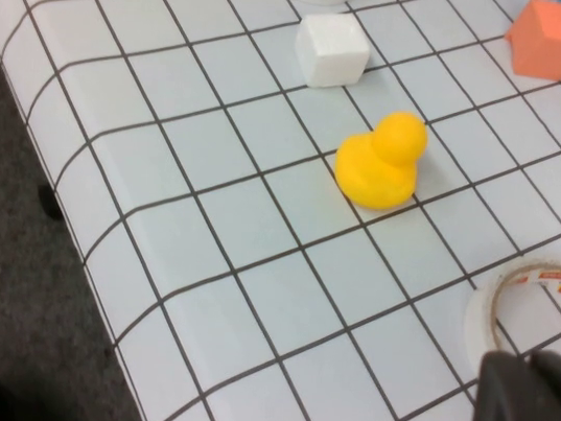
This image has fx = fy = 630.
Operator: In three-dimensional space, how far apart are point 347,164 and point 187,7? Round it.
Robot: Around 6 inches.
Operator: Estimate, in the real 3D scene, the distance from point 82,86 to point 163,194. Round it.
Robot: Around 3 inches.
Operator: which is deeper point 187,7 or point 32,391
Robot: Point 32,391.
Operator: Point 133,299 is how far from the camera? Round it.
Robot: Around 13 inches.
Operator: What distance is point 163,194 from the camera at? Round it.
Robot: Around 13 inches.
